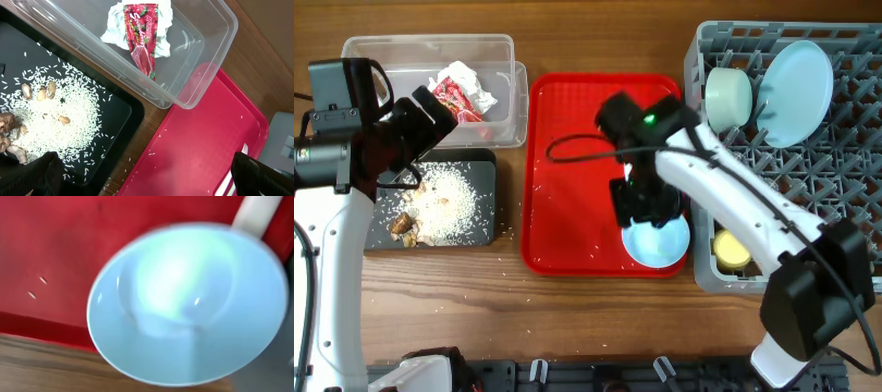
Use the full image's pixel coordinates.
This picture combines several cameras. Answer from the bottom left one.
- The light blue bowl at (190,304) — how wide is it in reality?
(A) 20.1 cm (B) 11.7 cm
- (B) 11.7 cm
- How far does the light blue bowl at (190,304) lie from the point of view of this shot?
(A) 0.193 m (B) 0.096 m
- (A) 0.193 m
